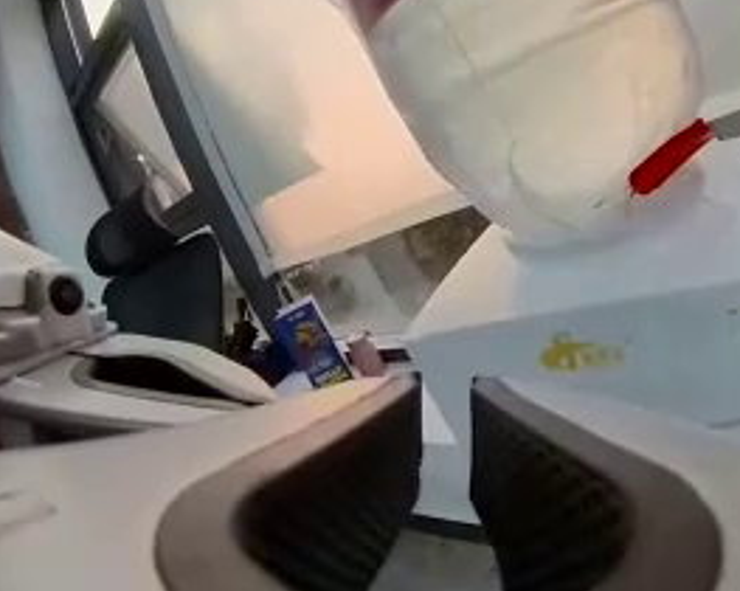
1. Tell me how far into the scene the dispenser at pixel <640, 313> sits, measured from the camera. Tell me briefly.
21.4 cm.
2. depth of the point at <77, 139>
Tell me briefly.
187.5 cm or so.
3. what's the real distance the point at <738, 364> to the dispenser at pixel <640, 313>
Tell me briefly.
Best guess: 6.7 cm.
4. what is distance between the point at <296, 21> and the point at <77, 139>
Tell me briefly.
Straight line: 158.1 cm.
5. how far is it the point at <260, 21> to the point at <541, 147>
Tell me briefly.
I get 110.2 cm.
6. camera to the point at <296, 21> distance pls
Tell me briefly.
Looks like 94.2 cm.
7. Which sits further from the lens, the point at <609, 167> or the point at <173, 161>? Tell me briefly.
It would be the point at <173, 161>.
